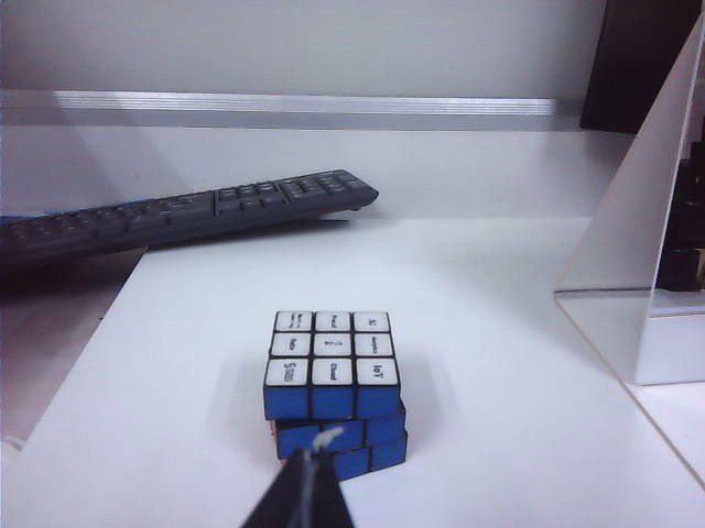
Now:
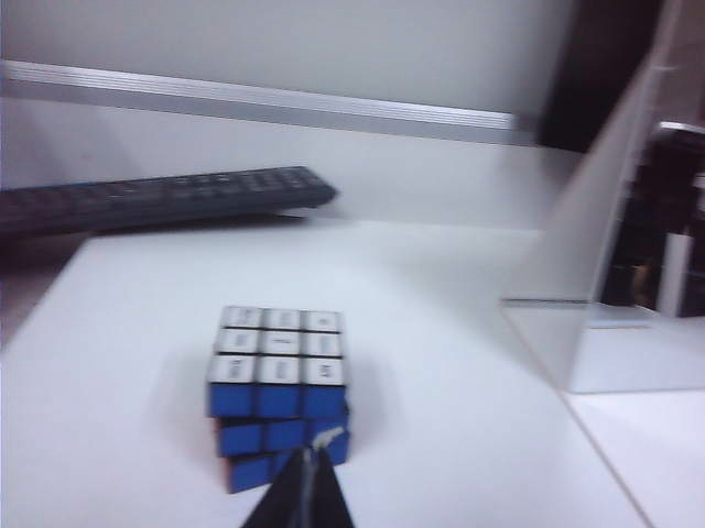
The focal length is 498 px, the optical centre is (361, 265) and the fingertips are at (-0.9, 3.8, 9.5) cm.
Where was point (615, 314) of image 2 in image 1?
[677, 300]
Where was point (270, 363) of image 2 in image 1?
[323, 365]
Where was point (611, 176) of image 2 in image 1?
[664, 155]
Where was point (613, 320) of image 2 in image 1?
[675, 307]
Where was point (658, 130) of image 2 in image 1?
out of view
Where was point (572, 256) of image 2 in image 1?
[626, 242]
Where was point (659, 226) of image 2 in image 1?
out of view
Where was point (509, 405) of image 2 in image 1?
[570, 399]
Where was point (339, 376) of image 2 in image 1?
[392, 376]
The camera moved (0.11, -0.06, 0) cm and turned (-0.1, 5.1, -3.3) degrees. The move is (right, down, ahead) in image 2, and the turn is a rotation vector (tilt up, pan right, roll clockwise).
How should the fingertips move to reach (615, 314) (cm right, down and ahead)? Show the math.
In image 1: (677, 300)
Lens distortion: small
Without the rotation = (677, 300) rotated by (0.1, -5.1, 3.3) degrees = (616, 313)
Parallax in x = 616 − 615 = 1 px, too small to triangulate
Depth ≈ 30.4 cm
Right of the camera ≈ 15.3 cm
Down from the camera ≈ 3.0 cm
Offset = (right, down, depth) − fingertips = (15.3, 3.0, 30.4) − (-0.9, 3.8, 9.5) = (16.2, -0.8, 20.9) cm
Between the fingers? no
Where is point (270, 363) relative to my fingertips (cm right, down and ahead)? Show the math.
In image 1: (323, 365)
Lens distortion: small
Without the rotation = (323, 365) rotated by (0.1, -5.1, 3.3) degrees = (272, 362)
Parallax in x = 272 − 270 = 2 px, too small to triangulate
Depth ≈ 21.6 cm
Right of the camera = (x − centre x) × depth / focal length = (270 − 361) × 21.6 / 498 = -3.9 cm
Down from the camera = (y − centre y) × depth / focal length = (363 − 265) × 21.6 / 498 = 4.3 cm
Offset = (right, down, depth) − fingertips = (-3.9, 4.3, 21.6) − (-0.9, 3.8, 9.5) = (-3.0, 0.5, 12.1) cm
Between the fingers? no
